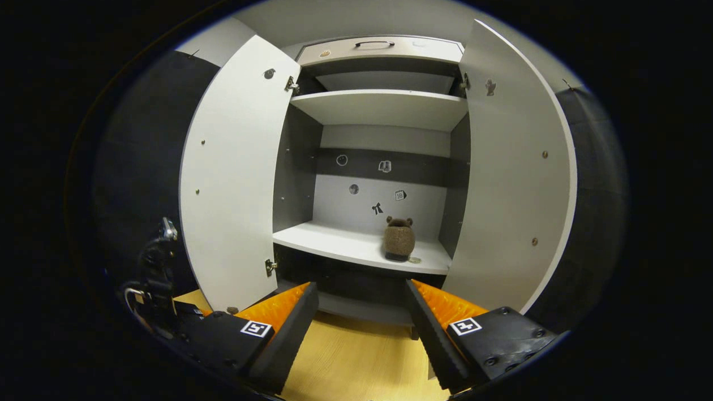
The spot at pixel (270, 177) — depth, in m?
About 0.424 metres.
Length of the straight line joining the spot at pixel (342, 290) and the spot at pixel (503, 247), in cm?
About 50.4 centimetres.
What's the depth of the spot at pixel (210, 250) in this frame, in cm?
About 25.9 centimetres.
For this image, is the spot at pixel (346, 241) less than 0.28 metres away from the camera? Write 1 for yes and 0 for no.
0
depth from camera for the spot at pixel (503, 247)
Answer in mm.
About 170 millimetres.
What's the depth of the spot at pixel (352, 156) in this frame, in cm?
About 68.0 centimetres.
